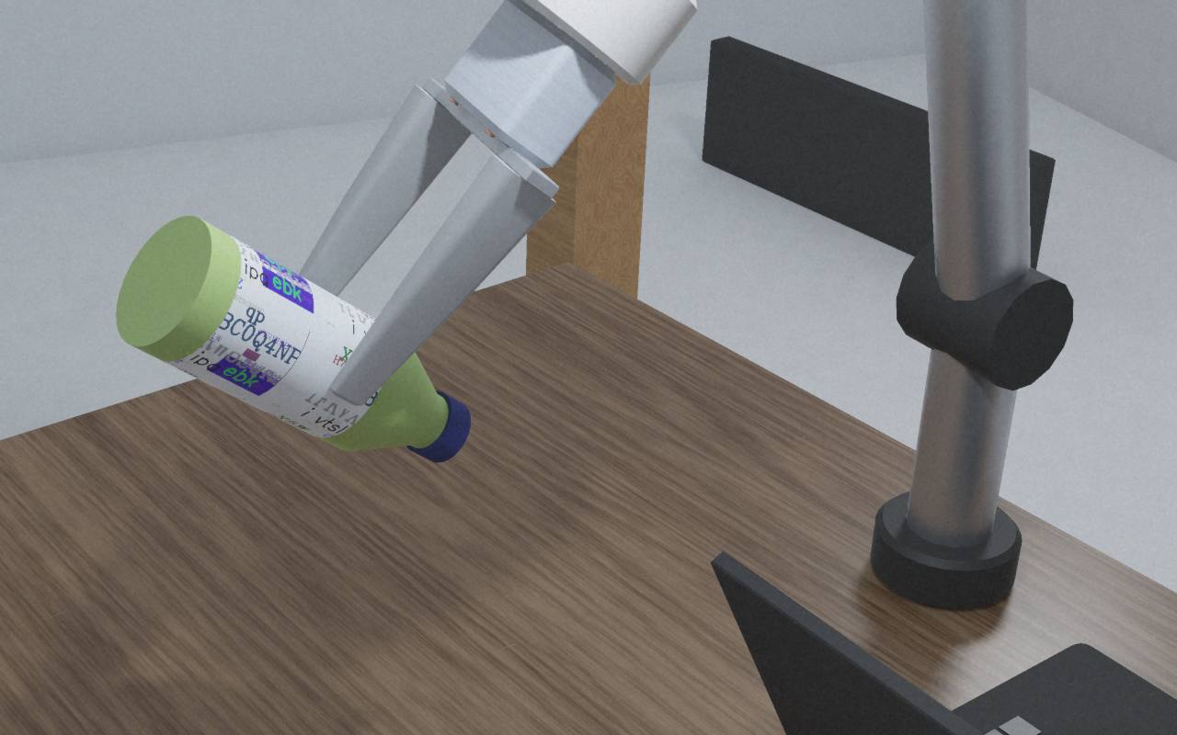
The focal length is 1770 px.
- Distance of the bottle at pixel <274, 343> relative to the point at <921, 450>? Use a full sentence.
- The segment joining the point at <921, 450> and the bottle at pixel <274, 343> has a length of 47.5 centimeters.
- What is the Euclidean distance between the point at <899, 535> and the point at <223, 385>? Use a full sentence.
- The distance of the point at <899, 535> from the point at <223, 385> is about 49.5 centimeters.
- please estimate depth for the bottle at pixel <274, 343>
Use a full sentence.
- The distance from the camera to the bottle at pixel <274, 343> is 70.2 centimeters.
